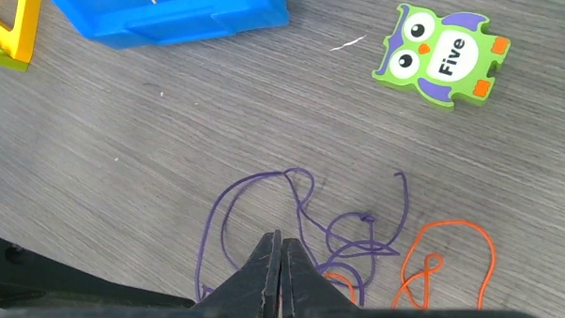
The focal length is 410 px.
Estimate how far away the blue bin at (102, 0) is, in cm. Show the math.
True size ≈ 15.8 cm
Edges: (61, 10), (287, 10)
Size in the image = 287 - 61 = 226 px
Distance = focal length × true size / size in the image = 410 × 15.8 / 226 = 28.7 cm
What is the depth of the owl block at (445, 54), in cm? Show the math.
True size ≈ 6.1 cm
Edges: (393, 34), (490, 73)
Size in the image = √((490 - 393)² + (73 - 34)²) = 105 px
Distance = focal length × true size / size in the image = 410 × 6.1 / 105 = 23.8 cm
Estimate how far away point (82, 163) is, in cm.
37.6
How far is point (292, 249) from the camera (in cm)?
12.7
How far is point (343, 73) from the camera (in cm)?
28.0
